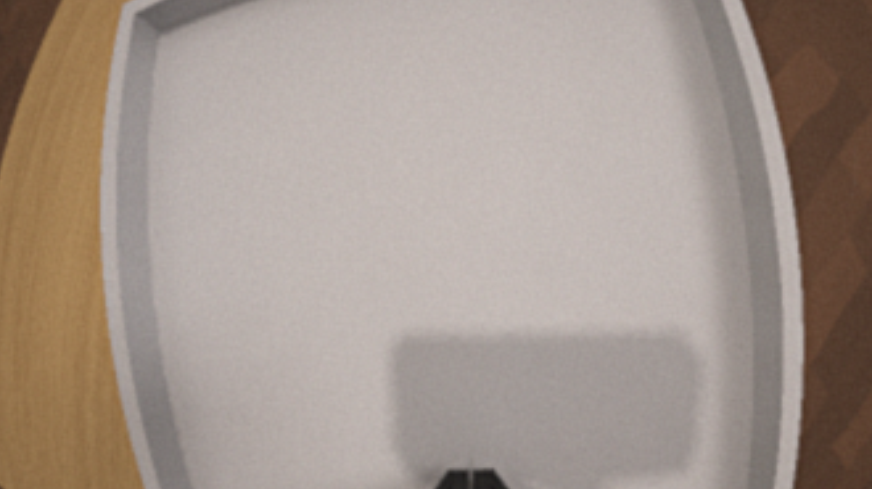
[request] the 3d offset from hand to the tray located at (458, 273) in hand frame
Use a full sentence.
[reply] From the current fingertip position, the tray located at (458, 273) is reached by moving 0.3 cm left, 5.1 cm up and 0.6 cm forward.
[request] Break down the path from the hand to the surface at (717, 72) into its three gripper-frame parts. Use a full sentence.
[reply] To touch the surface at (717, 72), the robot must shift its gripper 6.7 cm right, 10.7 cm up and 0.6 cm forward.
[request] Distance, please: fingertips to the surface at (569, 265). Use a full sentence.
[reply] The straight-line distance between the gripper tips and the surface at (569, 265) is 5.8 cm.
